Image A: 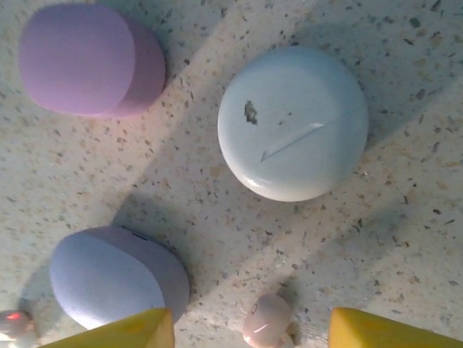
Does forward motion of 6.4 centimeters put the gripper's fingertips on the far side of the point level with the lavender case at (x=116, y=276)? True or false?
true

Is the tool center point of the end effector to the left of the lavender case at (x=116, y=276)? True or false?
false

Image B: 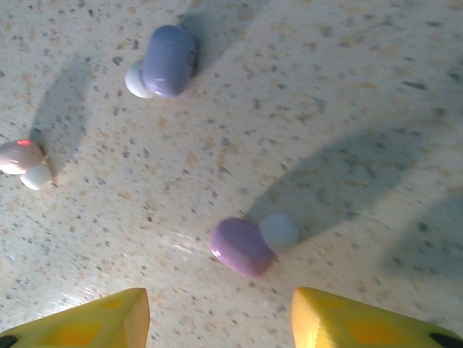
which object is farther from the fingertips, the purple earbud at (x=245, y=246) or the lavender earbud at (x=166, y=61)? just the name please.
lavender earbud

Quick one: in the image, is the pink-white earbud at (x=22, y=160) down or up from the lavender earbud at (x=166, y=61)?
down

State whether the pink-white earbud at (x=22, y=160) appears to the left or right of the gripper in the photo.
left

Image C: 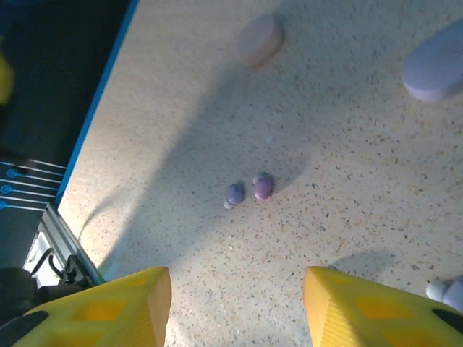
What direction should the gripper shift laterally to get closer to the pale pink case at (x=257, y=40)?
right

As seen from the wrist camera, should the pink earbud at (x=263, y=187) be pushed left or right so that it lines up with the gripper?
left

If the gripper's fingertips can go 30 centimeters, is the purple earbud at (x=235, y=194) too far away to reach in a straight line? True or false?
false

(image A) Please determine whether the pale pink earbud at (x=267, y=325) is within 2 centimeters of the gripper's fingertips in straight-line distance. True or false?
false

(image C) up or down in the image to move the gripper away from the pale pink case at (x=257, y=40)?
down

